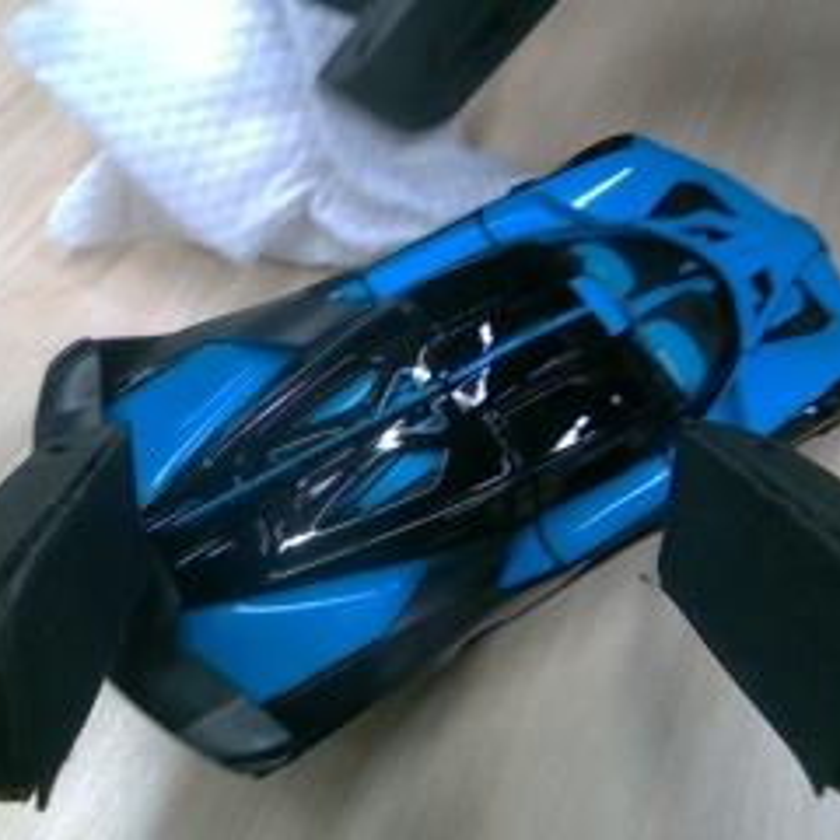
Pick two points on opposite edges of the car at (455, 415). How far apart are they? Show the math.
Real span: about 6.3 cm
Edges: (396, 258), (529, 608)
Apparent span = sqrt((529 - 396)^2 + (608 - 258)^2) = 374 px
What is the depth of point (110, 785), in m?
0.121
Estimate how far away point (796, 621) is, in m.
0.071
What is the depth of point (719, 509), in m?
0.081
